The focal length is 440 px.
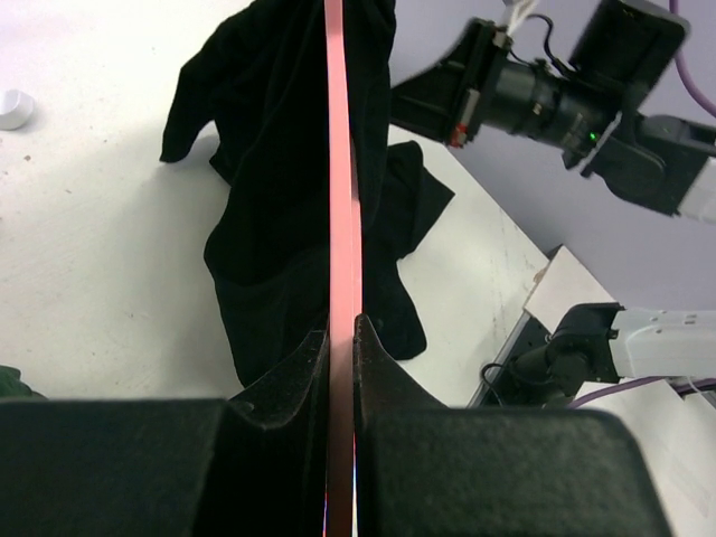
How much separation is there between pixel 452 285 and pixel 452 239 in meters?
0.081

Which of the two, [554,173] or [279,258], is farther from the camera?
[554,173]

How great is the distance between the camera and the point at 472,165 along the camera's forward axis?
78.3 centimetres

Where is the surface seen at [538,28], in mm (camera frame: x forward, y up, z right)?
(618, 348, 248)

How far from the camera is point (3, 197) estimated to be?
38.1cm

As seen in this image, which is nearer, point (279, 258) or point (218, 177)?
point (279, 258)

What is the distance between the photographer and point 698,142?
32.6 centimetres

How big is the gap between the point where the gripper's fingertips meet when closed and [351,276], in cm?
2.6

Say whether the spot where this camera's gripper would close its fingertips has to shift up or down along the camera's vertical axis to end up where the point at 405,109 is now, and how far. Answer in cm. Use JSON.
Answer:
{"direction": "up", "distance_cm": 16.7}

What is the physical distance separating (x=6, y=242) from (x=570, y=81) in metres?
0.491

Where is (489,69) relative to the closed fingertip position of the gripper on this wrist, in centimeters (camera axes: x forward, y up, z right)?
(19.7, 18.6, 10.7)

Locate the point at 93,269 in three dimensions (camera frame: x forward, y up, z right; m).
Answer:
(0.390, 0.003, -0.245)

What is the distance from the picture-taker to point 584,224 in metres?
0.724

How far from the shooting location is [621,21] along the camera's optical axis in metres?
0.300

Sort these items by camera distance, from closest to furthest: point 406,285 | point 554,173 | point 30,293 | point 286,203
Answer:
point 286,203
point 30,293
point 406,285
point 554,173

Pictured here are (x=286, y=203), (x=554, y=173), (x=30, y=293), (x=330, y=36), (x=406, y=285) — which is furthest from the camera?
(x=554, y=173)

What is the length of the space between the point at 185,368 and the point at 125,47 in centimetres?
40.1

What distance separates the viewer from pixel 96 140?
44.7 centimetres

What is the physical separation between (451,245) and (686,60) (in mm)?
373

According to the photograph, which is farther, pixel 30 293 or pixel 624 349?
pixel 624 349

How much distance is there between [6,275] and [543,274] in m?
0.681

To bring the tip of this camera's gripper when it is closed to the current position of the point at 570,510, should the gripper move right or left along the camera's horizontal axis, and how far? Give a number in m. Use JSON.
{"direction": "right", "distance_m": 0.023}

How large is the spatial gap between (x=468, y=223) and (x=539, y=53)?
26.6 centimetres

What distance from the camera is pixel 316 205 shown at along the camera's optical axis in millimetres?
262

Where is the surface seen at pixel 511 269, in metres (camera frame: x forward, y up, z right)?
(0.683, 0.005, 0.230)

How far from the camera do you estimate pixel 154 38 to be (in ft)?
1.794

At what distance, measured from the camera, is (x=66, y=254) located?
0.385m
